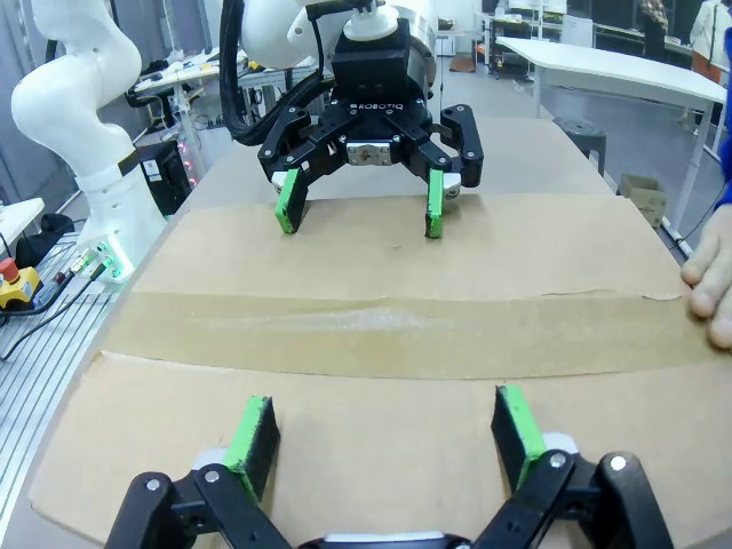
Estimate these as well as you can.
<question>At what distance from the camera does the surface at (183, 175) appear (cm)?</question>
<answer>196.4 centimetres</answer>
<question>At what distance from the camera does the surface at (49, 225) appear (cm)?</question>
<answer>107.8 centimetres</answer>
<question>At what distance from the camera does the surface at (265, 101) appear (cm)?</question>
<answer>208.6 centimetres</answer>
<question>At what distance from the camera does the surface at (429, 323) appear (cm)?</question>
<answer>20.0 centimetres</answer>
